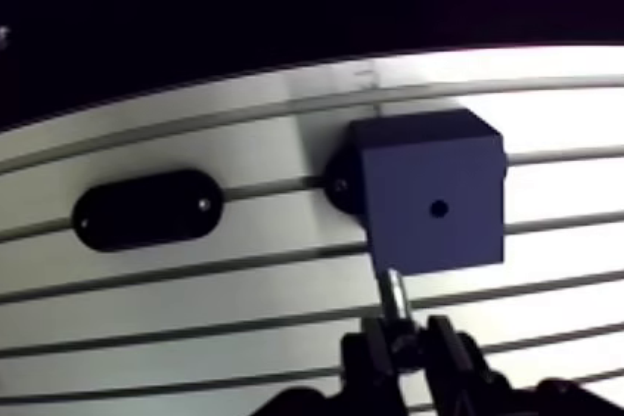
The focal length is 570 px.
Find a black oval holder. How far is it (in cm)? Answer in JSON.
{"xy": [158, 208], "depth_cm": 34.9}
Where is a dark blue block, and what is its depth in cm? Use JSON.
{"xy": [431, 155], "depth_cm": 27.6}
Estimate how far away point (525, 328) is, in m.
0.41
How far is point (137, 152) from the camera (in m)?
0.34
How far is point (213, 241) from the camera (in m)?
0.38
